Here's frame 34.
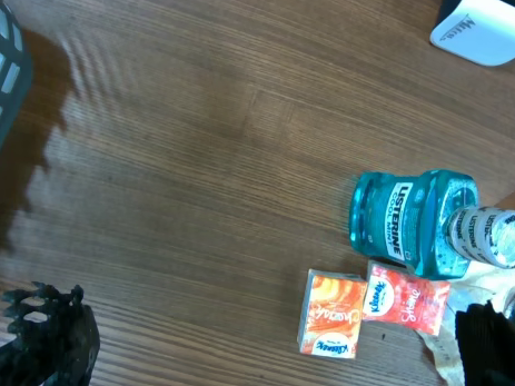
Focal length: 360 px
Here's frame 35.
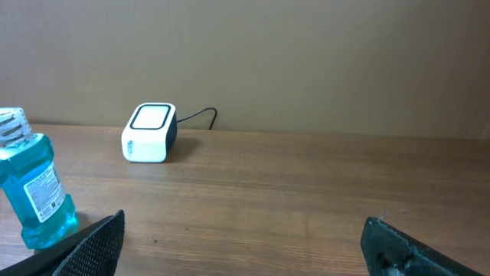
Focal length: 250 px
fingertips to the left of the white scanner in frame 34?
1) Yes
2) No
1

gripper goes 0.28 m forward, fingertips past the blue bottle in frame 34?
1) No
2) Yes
2

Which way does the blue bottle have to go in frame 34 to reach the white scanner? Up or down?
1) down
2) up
2

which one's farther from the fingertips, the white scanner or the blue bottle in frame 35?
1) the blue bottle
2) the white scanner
2

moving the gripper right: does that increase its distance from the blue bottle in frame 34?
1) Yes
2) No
2

